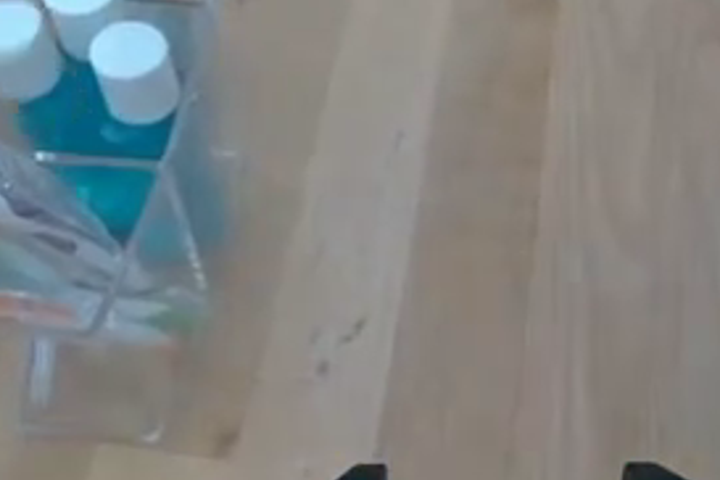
Does the width of the white cap near (130, 46) fall short of 0.9 cm? Write 1 for yes and 0 for no. -> 0
In which direction, left or right, would the white cap near (130, 46) need to slide to be horizontally centred in this wrist-camera image? -> Right.
